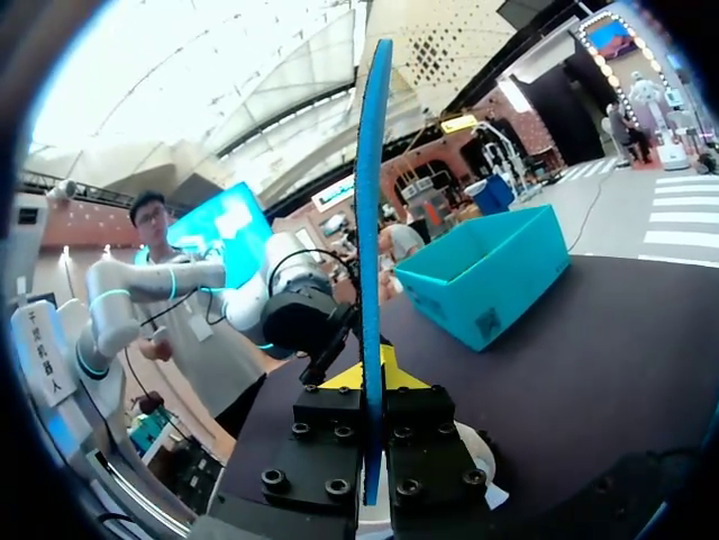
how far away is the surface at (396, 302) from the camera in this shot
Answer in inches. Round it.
about 34in
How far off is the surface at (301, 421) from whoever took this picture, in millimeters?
about 68mm
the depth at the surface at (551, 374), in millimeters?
about 226mm
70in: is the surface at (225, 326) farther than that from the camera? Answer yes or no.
no
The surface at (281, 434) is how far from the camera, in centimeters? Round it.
about 42cm
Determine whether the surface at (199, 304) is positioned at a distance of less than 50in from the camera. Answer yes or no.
yes
